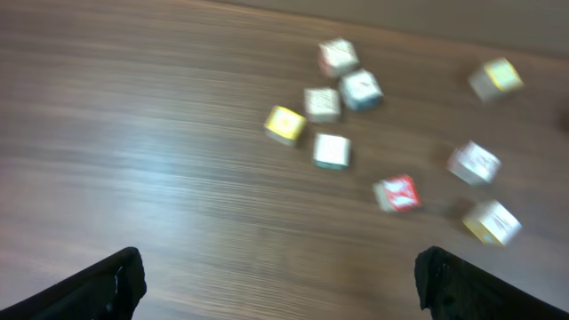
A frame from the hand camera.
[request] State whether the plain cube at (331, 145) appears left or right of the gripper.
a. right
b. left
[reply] a. right
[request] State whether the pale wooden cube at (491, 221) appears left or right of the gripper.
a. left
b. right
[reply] b. right
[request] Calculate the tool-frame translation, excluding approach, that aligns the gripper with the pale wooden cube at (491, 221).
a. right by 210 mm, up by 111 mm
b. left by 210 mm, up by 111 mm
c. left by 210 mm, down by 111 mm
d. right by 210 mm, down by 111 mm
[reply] d. right by 210 mm, down by 111 mm
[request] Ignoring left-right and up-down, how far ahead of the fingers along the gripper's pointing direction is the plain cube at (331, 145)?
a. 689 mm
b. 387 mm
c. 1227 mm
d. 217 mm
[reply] d. 217 mm
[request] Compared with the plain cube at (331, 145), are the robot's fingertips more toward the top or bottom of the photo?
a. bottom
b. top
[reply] a. bottom
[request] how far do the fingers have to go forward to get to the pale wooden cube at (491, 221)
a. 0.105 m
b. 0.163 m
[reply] b. 0.163 m
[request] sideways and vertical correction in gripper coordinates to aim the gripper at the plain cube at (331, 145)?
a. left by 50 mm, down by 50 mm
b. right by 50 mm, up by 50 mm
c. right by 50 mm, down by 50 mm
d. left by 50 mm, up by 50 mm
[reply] c. right by 50 mm, down by 50 mm
